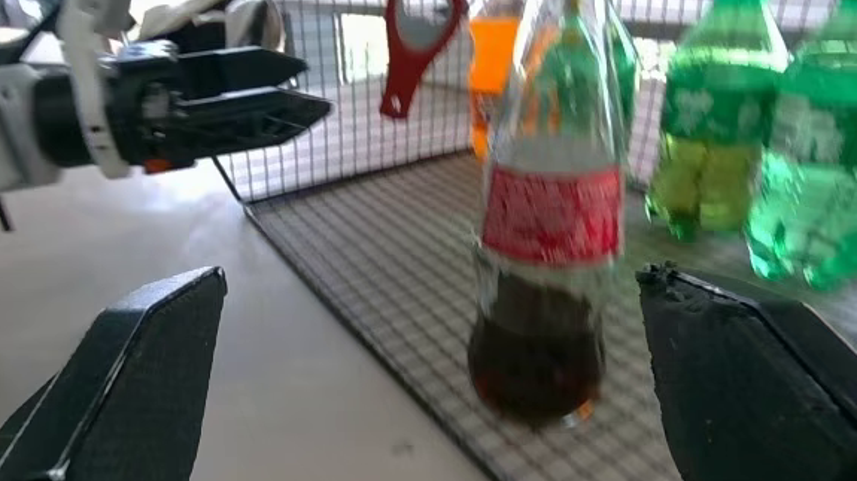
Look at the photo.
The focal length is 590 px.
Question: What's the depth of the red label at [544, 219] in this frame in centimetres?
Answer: 20.3 centimetres

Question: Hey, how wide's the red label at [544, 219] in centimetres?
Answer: 3.1 centimetres

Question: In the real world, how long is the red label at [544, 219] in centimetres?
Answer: 4.6 centimetres

